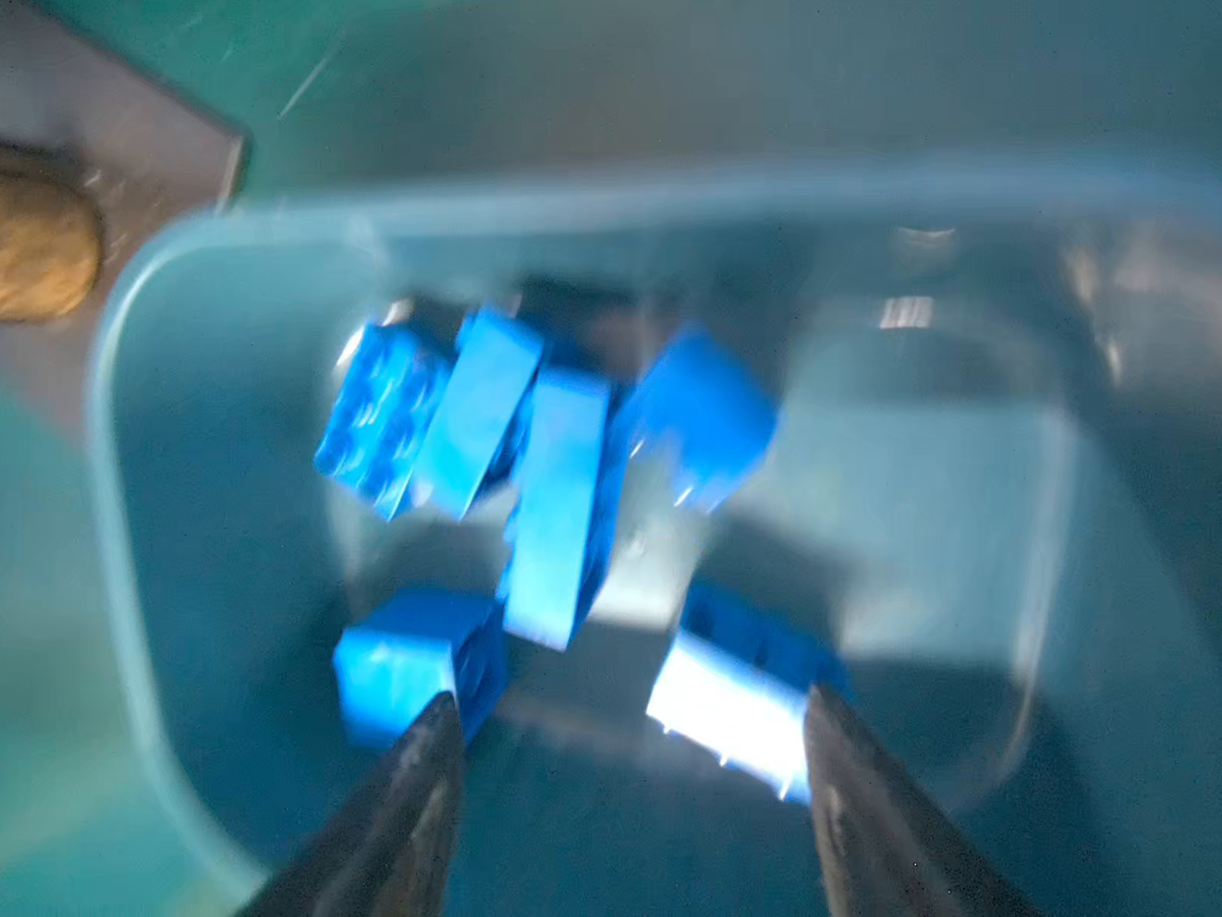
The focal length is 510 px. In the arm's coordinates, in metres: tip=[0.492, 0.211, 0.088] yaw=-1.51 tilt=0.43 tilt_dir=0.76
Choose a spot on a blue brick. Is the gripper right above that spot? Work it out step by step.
Blue brick: at (427, 644)
Going straight down, the gripper lands at: (677, 564)
Gap right in the picture: about -0.068 m
Gap up in the picture: about -0.018 m
Picture right, in the arm's axes = (cos(yaw), sin(yaw)) = (cos(-1.51), sin(-1.51)) = (0.061, -0.998)
Picture up, in the arm's axes = (-sin(yaw), cos(yaw)) = (0.998, 0.061)
Move = gap right * picture right + gap up * picture up = -0.068 * (0.061, -0.998) + (-0.018) * (0.998, 0.061) = (-0.022, 0.067) m
Goal = tip + move = (0.492, 0.211) + (-0.022, 0.067) = (0.470, 0.278) m
Length of the move = sqrt((-0.022)^2 + 0.067^2) = 0.071 m
Lined up (within 0.02 m)? 0.071 >= 0.02, so no
